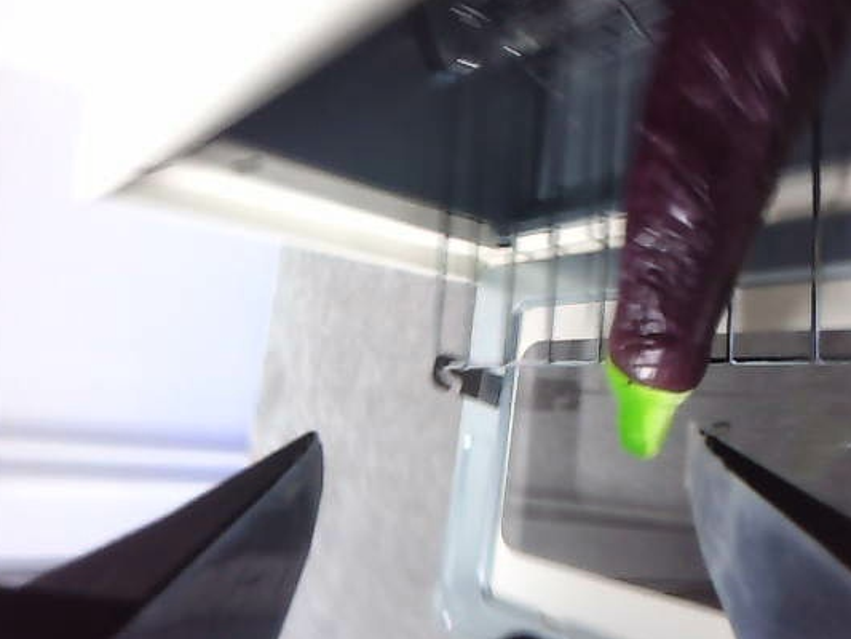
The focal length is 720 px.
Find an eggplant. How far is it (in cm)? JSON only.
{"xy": [763, 10], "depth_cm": 15.7}
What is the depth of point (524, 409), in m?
0.360
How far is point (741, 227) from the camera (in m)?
0.176
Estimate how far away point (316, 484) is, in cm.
12.3
